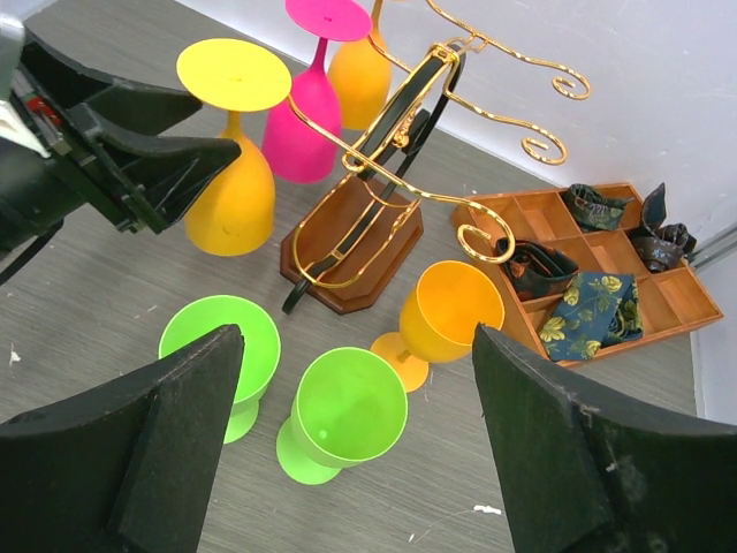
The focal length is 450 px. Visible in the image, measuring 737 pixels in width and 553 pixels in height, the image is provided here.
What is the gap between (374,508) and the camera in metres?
0.448

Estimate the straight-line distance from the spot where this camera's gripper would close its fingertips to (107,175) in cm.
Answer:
19.6

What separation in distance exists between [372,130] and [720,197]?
2.321 ft

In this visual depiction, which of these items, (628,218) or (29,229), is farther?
(628,218)

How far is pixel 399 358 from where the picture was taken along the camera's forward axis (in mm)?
528

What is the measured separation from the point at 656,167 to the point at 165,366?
2.754 feet

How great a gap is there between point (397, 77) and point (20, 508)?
2.606 ft

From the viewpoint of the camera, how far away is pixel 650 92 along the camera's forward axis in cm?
64.6

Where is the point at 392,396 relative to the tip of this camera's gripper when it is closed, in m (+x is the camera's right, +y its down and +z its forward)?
(0.025, 0.072, 0.203)

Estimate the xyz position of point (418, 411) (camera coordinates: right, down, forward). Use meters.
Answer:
(0.064, 0.147, 0.511)

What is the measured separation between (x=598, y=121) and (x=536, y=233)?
229mm

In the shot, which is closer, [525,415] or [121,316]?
[525,415]

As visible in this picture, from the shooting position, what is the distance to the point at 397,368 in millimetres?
527

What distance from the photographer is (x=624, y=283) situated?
57.2cm

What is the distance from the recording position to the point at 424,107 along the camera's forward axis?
2.551ft

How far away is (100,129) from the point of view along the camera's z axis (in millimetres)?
230

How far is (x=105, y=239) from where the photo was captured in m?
0.512

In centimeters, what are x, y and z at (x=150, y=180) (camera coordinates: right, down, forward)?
(-13.5, -6.4, 28.6)

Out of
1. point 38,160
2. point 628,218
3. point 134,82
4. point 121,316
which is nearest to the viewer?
point 38,160

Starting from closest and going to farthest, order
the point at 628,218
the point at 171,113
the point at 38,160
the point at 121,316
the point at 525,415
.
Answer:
the point at 525,415, the point at 38,160, the point at 171,113, the point at 121,316, the point at 628,218

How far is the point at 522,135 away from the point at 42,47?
691mm

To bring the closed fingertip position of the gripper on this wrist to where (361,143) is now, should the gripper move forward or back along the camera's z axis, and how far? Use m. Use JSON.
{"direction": "forward", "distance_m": 0.175}

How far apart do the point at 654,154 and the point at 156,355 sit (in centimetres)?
77.5

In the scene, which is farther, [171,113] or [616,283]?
[616,283]

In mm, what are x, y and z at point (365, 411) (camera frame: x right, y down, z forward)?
(3, 110, 384)

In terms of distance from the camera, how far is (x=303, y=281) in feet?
1.487

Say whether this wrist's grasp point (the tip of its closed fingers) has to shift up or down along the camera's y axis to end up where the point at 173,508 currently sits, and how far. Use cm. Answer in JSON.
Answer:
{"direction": "down", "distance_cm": 3.2}
